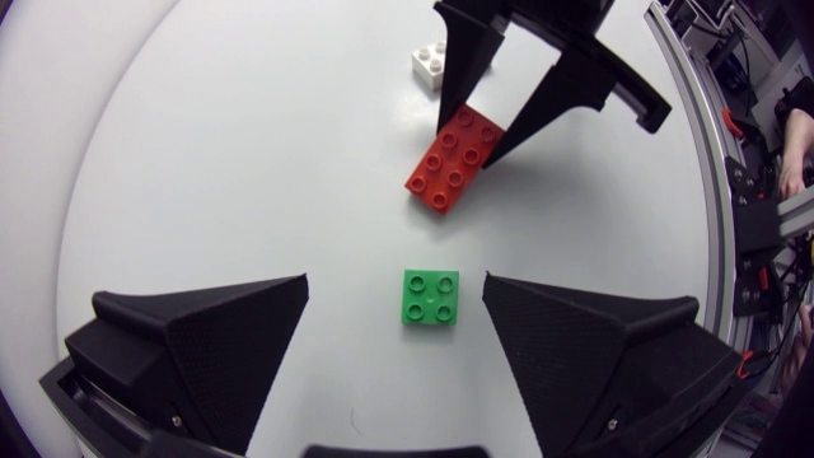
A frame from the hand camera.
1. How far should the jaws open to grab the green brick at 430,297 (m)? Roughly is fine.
My estimate is 0.03 m.
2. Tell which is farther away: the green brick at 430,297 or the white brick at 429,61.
The white brick, by depth.
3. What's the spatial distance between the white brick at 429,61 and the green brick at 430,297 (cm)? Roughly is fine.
approx 17 cm
